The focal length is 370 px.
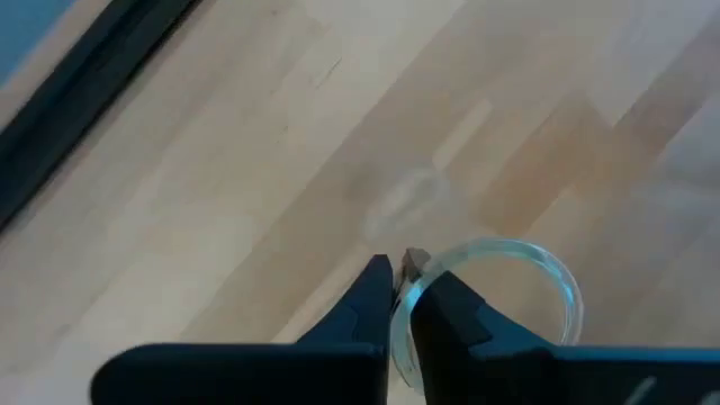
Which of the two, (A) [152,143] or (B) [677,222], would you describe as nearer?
(A) [152,143]

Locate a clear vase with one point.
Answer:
(494, 295)

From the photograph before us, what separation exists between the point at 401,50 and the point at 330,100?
51mm

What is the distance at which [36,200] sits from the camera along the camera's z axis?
0.178 metres

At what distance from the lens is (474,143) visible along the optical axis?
0.234m

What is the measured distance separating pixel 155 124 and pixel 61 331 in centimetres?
12.4

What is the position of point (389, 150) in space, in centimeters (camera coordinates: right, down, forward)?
(1.6, -3.4, 22.1)

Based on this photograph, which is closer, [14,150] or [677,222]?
[14,150]

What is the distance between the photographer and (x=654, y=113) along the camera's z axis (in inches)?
10.57

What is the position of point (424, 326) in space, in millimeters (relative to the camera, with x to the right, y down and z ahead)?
(14, 27, 82)

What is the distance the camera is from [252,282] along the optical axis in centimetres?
21.7

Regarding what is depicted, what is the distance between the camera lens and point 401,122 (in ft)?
0.716

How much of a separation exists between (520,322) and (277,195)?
203 millimetres

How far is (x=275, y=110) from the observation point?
7.79 inches

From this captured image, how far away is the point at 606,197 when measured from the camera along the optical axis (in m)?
0.274

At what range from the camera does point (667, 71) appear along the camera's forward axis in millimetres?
263

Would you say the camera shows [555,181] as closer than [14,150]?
No

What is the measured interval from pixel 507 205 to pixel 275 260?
0.525 ft
